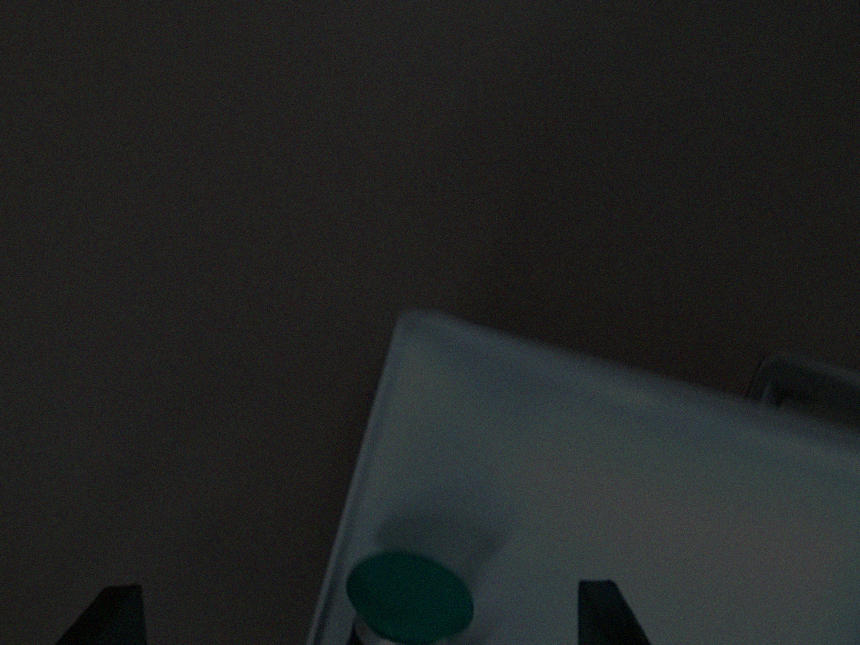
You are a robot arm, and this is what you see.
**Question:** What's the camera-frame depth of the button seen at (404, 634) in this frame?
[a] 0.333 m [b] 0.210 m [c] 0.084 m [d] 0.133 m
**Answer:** [b] 0.210 m

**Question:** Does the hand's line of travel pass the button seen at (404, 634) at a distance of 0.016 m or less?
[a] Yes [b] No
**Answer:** [b] No

